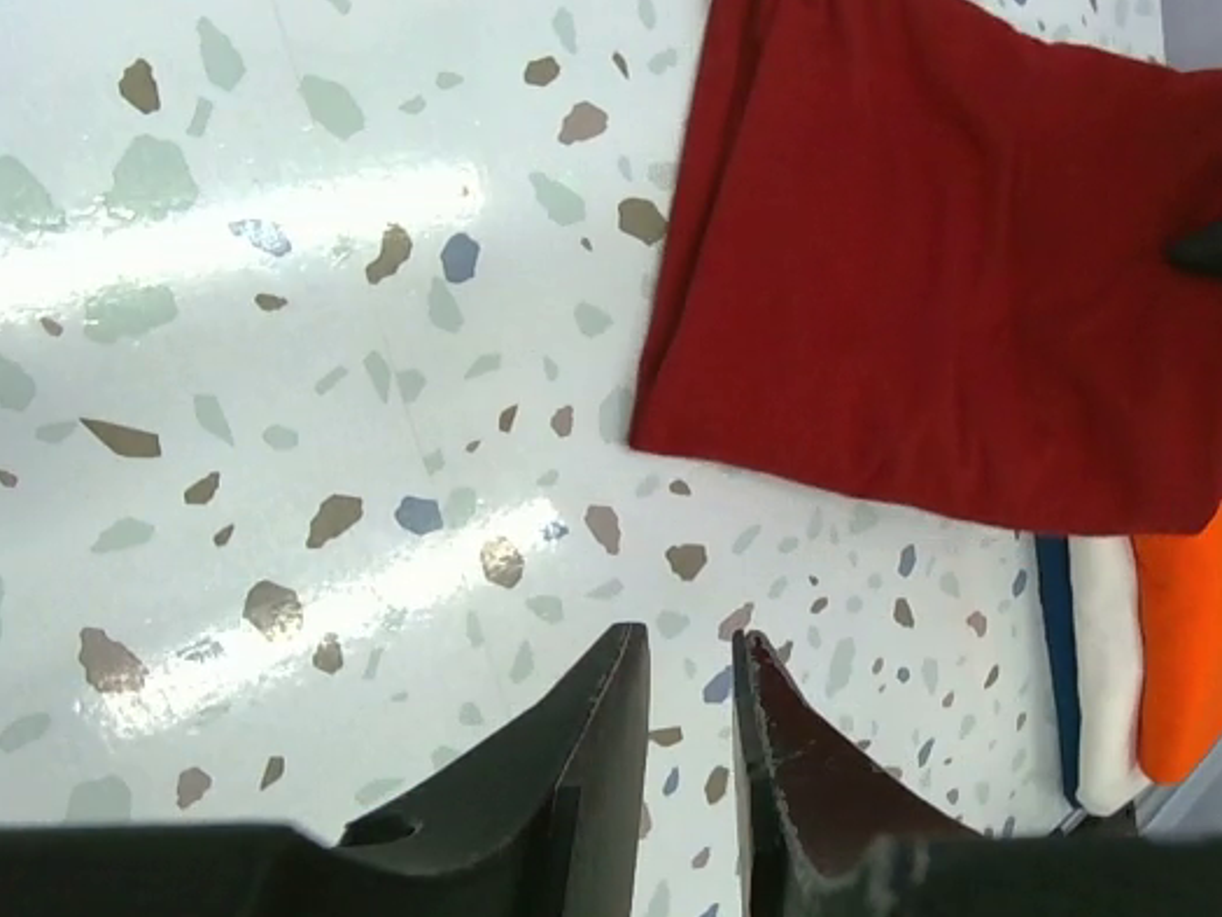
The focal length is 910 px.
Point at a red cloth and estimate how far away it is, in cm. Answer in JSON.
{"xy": [922, 306], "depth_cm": 40.0}
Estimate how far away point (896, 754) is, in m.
0.450
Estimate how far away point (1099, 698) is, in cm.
50.0
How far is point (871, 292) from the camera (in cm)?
38.5
